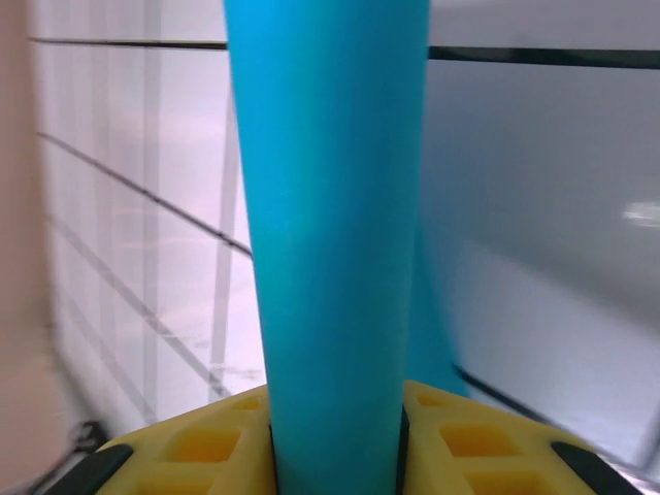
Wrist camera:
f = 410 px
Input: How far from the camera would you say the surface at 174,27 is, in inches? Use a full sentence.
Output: The distance from the camera to the surface at 174,27 is 9.4 in.
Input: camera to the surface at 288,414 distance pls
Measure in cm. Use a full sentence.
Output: From where the picture was taken, the surface at 288,414 is about 6.2 cm away.
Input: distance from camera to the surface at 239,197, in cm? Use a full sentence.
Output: The camera sees the surface at 239,197 at a depth of 21.6 cm.
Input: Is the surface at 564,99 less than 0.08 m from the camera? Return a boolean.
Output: False
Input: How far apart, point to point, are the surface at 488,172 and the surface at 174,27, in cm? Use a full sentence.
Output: The straight-line distance between the surface at 488,172 and the surface at 174,27 is 21.2 cm.
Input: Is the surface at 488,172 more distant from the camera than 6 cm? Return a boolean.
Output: True
